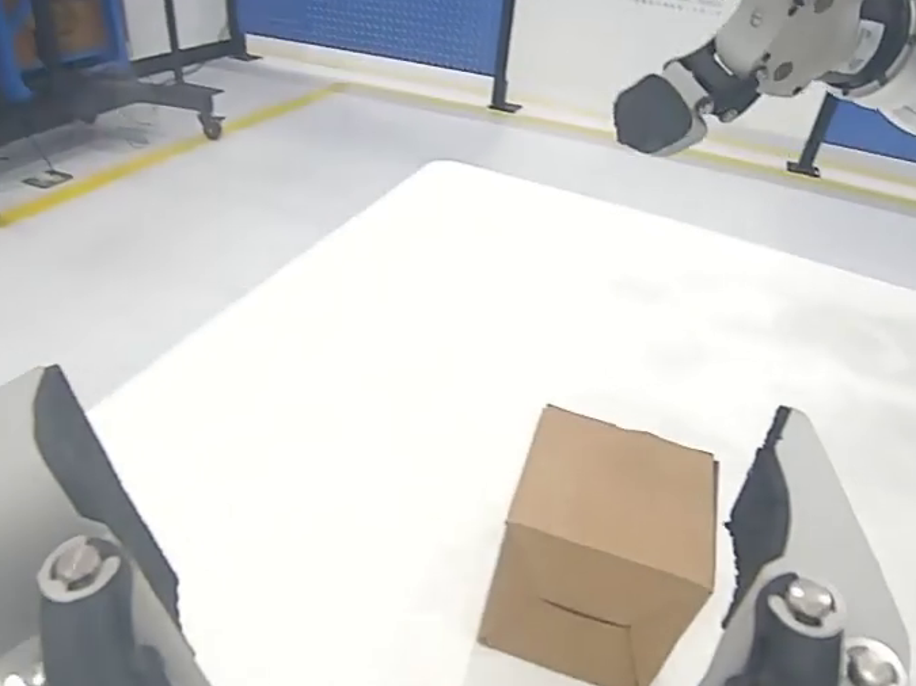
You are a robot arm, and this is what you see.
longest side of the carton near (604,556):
11 cm
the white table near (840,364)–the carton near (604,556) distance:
41 cm
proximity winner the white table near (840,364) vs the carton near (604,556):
the carton
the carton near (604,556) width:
8 cm
